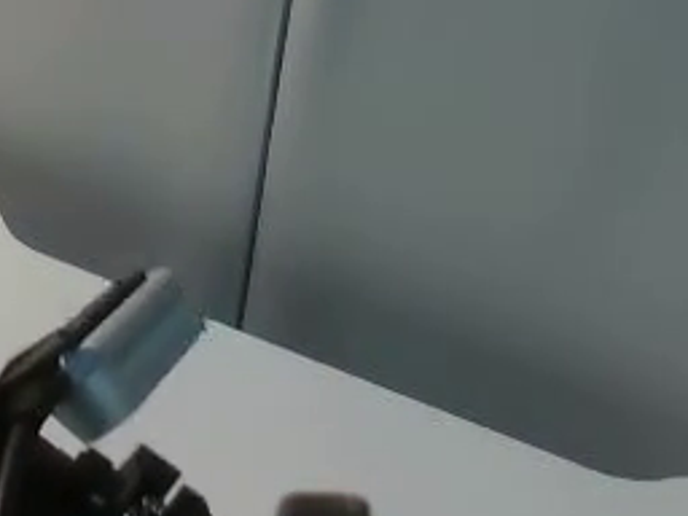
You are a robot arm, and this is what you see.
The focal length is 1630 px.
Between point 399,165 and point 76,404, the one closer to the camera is point 76,404.
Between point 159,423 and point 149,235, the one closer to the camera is point 159,423.
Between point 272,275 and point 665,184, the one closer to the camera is point 665,184.
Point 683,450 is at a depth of 849 mm.
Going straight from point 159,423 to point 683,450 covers 271 mm.
